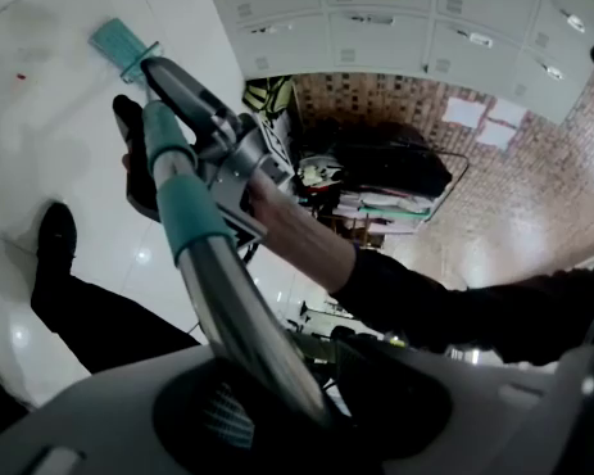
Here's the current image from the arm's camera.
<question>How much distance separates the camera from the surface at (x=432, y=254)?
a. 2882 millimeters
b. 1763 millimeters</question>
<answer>a.</answer>
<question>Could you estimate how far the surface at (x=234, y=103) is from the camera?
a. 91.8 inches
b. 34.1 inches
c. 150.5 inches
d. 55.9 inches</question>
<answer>b.</answer>
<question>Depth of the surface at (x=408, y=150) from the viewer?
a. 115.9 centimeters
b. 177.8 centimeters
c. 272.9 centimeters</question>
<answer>a.</answer>
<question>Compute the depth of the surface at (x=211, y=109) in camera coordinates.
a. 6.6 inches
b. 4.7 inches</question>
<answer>a.</answer>
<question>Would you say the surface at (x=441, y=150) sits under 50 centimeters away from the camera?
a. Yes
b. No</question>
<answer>b.</answer>
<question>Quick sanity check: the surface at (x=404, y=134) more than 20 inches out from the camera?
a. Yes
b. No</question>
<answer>a.</answer>
